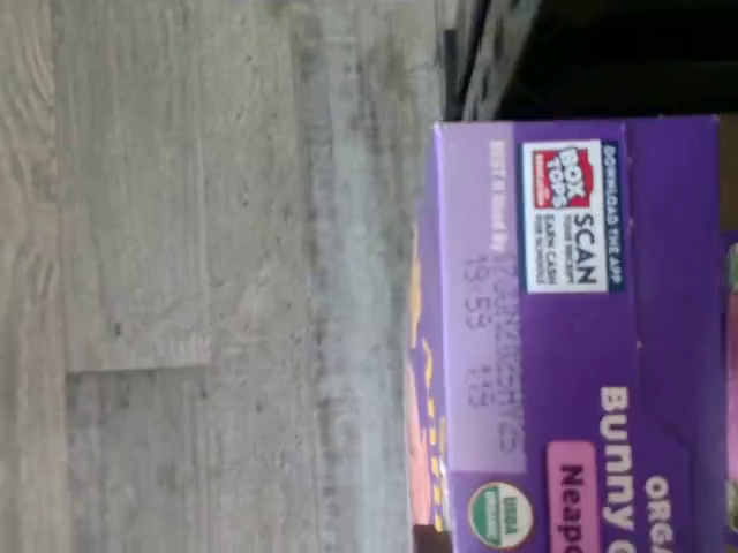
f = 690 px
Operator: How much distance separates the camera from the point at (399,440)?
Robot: Around 39.8 centimetres.
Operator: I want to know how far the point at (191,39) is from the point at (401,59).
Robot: Around 12.4 centimetres.
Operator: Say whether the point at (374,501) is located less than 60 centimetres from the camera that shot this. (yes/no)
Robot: Yes.
